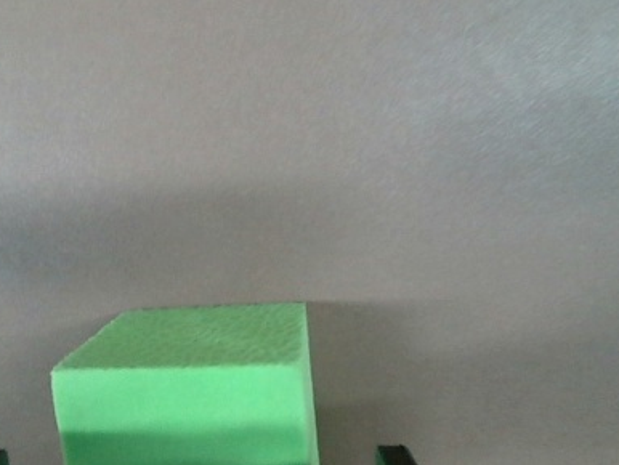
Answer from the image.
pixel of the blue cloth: not found
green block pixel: (191, 449)
